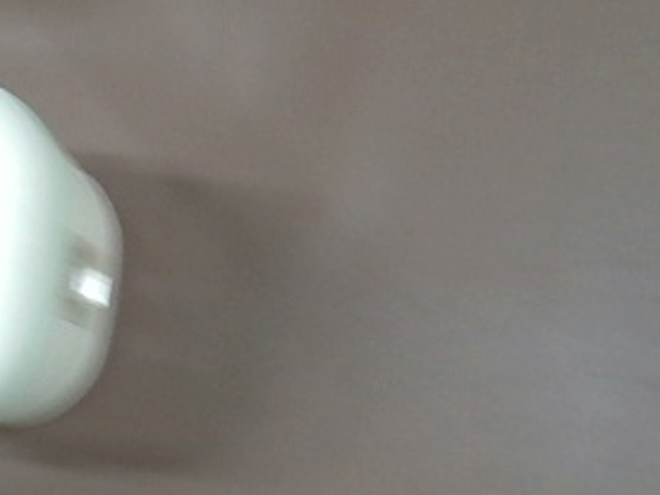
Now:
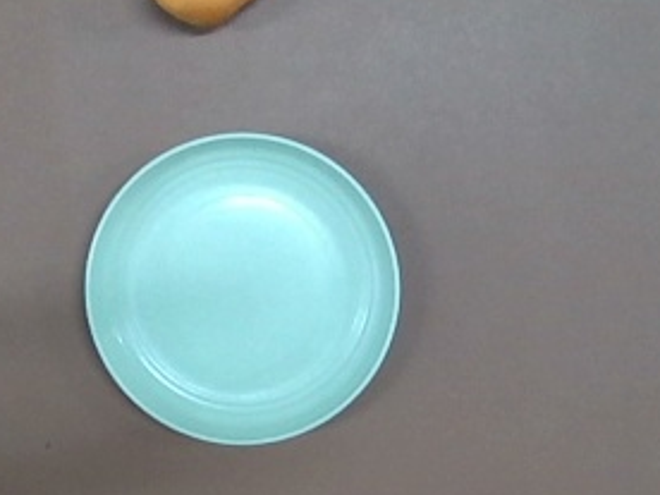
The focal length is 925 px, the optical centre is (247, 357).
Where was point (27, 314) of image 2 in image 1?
out of view
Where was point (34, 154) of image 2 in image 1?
out of view
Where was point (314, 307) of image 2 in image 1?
out of view
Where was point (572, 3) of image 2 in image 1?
out of view
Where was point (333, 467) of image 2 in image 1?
out of view
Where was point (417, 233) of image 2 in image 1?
out of view
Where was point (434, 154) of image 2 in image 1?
out of view
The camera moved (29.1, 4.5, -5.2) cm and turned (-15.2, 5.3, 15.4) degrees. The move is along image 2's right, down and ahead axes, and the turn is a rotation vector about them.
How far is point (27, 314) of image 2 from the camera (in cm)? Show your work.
Match in image 1: out of view, so can't triangulate
Depth ≈ 60.9 cm
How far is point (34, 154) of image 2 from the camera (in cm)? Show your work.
Match in image 1: out of view, so can't triangulate
Depth ≈ 58.7 cm
